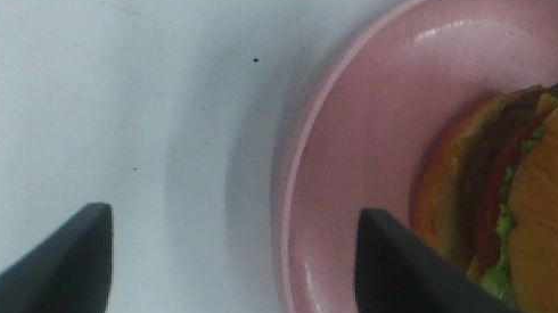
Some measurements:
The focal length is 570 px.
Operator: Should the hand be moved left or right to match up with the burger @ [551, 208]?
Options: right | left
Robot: right
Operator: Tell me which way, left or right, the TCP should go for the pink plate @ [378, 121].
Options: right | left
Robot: right
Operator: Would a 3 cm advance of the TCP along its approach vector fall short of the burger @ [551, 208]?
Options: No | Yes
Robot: Yes
